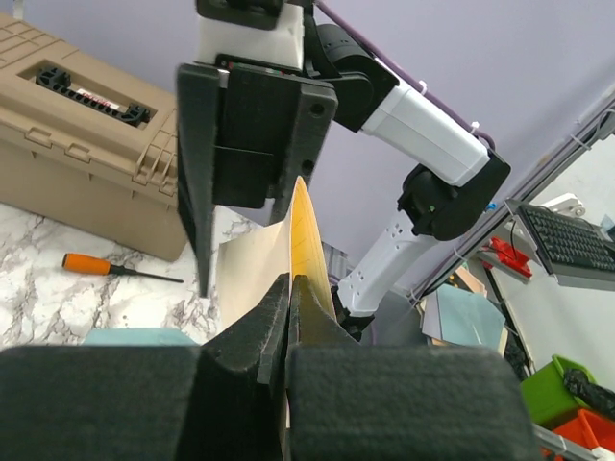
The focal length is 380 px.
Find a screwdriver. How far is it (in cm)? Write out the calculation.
Location: (75, 263)
Edge pixels: (63, 261), (182, 281)
Apparent span = √((182 - 63)² + (281 - 261)²) = 121 px
Physical span ≈ 18.6 cm
Depth = focal length × physical span / apparent span = 380 × 18.6 / 121 = 58.4 cm
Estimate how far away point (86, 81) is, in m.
0.58
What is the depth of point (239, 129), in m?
0.22
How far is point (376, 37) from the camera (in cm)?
68.5
